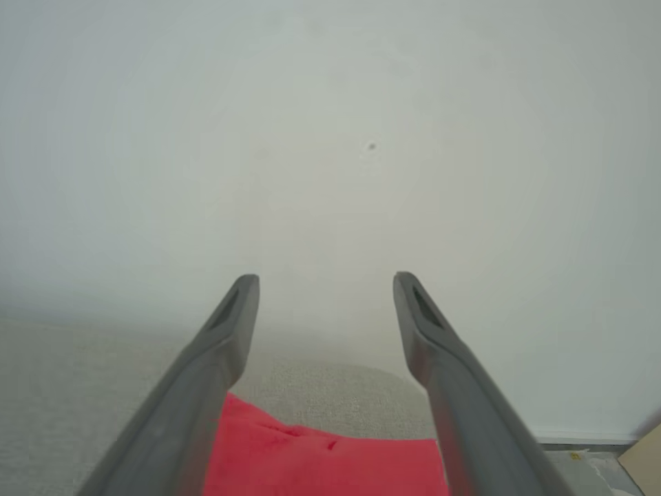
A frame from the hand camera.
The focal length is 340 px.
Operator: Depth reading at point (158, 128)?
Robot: Roughly 12.8 inches from the viewpoint.
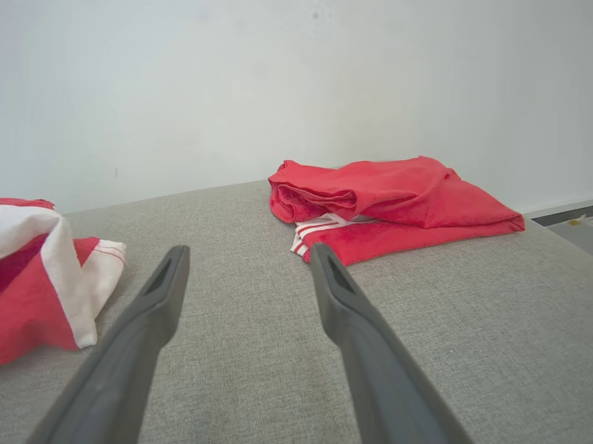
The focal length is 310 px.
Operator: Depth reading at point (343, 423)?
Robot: Roughly 5.8 inches from the viewpoint.
